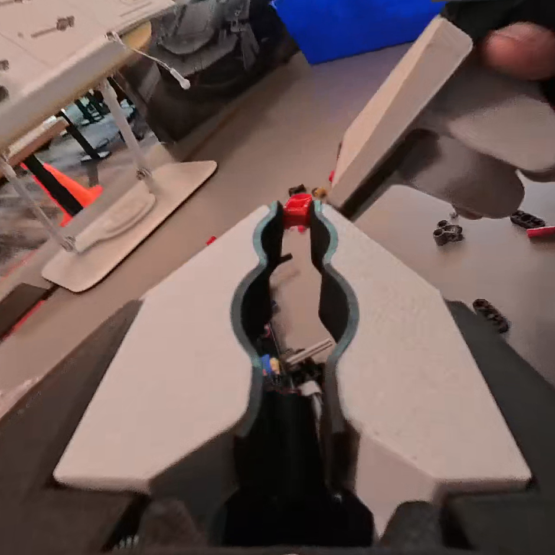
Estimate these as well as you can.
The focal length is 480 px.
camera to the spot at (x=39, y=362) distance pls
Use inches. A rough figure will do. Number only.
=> 18
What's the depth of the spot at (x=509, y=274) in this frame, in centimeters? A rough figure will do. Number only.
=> 25
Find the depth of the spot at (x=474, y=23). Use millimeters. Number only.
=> 137
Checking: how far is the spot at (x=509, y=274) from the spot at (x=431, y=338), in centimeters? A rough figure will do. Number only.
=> 19
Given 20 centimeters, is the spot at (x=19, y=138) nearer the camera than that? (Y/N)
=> N
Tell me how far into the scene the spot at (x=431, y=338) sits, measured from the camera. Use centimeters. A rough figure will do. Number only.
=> 9
